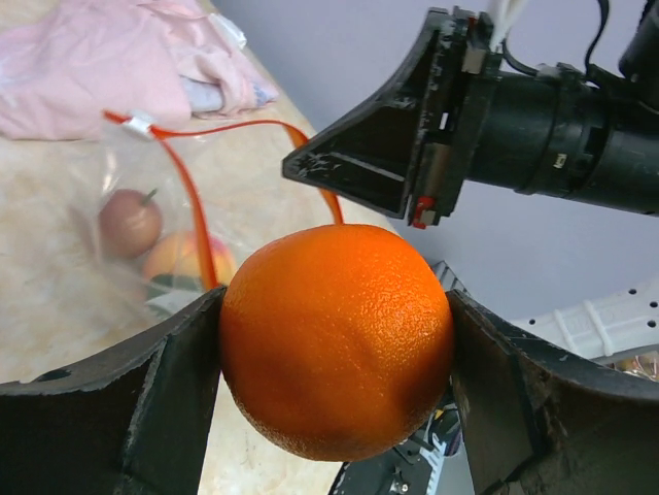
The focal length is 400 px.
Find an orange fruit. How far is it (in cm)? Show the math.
Location: (337, 322)
Edge pixels: (336, 225), (336, 460)
Span in the image = 460 - 225 = 235 px
Real span: about 6.7 cm
Distance = focal length * real span / span in the image = 400 * 6.7 / 235 = 11.4 cm
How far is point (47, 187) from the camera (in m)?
0.37
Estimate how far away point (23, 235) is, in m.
0.33
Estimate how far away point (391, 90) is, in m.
0.20
